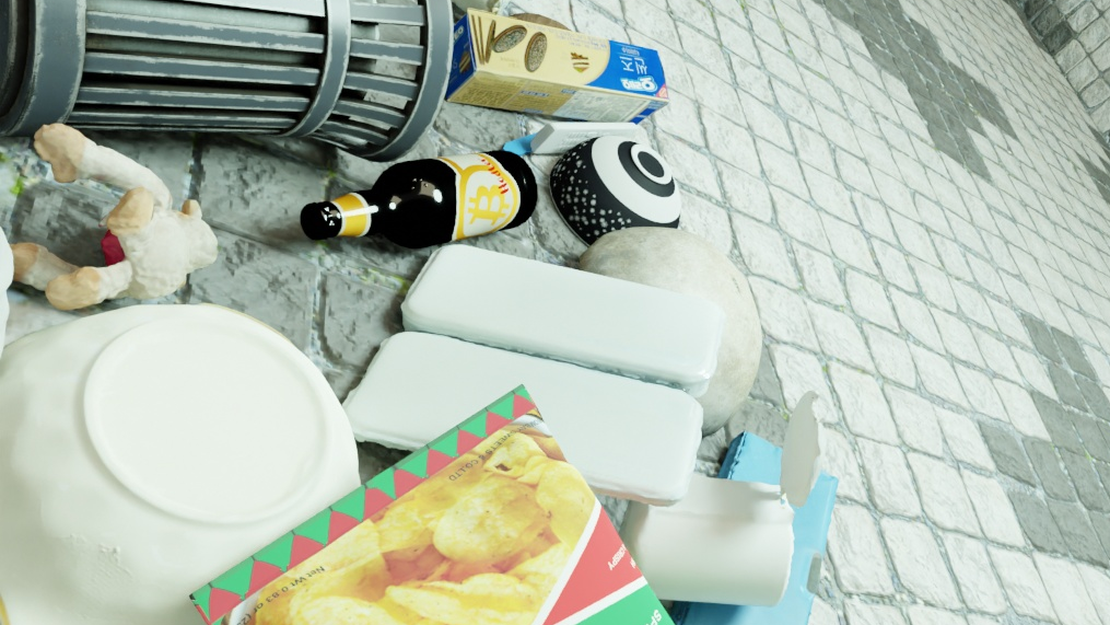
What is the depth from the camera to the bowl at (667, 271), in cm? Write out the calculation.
Edge pixels: (604, 234), (738, 411)
Actual span across the view: about 17.1 cm
Apparent span = sqrt((738 - 604)^2 + (411 - 234)^2) = 222 px
Focal length: about 1000 px
Depth = focal length * actual span / apparent span = 1000 * 17.1 / 222 = 77.0 cm
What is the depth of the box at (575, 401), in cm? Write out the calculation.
Edge pixels: (379, 345), (703, 418)
Actual span across the view: about 20.9 cm
Apparent span = sqrt((703 - 379)^2 + (418 - 345)^2) = 332 px
Depth = focal length * actual span / apparent span = 1000 * 20.9 / 332 = 63.0 cm
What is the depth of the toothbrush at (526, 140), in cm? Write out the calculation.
Edge pixels: (504, 143), (591, 136)
Actual span across the view: about 7.8 cm
Apparent span = sqrt((591 - 504)^2 + (143 - 136)^2) = 87 px
Depth = focal length * actual span / apparent span = 1000 * 7.8 / 87 = 89.7 cm
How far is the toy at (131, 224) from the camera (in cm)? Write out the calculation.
Edge pixels: (11, 247), (217, 245)
Actual span across the view: about 10.6 cm
Apparent span = sqrt((217 - 11)^2 + (247 - 245)^2) = 206 px
Depth = focal length * actual span / apparent span = 1000 * 10.6 / 206 = 51.5 cm
